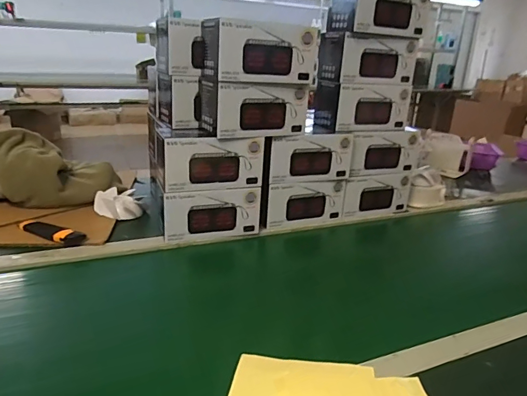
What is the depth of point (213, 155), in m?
0.786
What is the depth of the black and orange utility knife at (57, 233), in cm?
78.8
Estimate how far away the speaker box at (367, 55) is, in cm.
96.4
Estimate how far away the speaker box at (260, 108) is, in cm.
83.2
